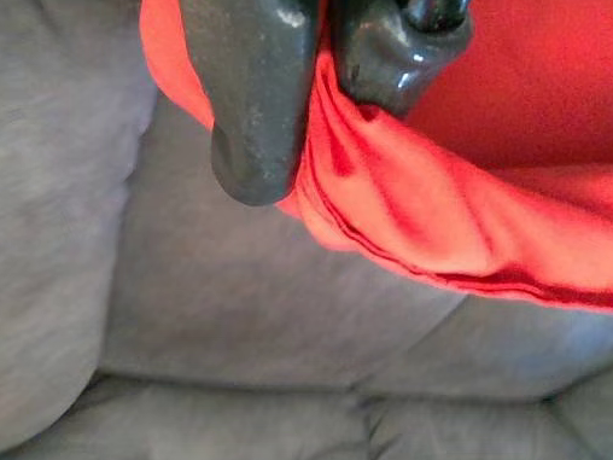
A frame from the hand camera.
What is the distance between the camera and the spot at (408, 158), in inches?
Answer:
2.4 inches.
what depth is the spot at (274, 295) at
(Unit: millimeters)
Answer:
621 millimeters.
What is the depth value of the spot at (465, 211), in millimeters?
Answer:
64 millimeters.
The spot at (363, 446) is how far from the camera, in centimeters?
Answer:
90.2 centimeters.
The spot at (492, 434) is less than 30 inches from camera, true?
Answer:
No.
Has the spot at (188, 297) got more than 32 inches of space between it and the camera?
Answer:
No.
